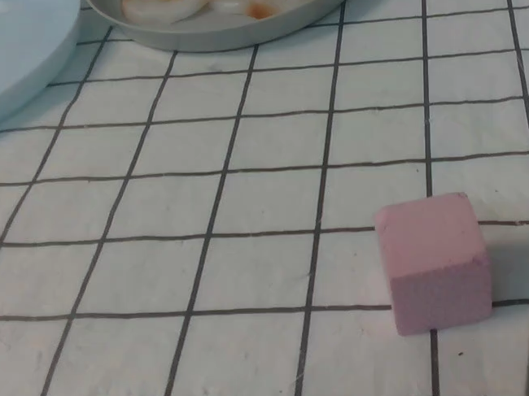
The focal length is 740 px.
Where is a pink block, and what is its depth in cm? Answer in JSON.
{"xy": [433, 260], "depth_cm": 24.7}
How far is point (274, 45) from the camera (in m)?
0.423
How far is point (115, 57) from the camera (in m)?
0.439
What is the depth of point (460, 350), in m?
0.263
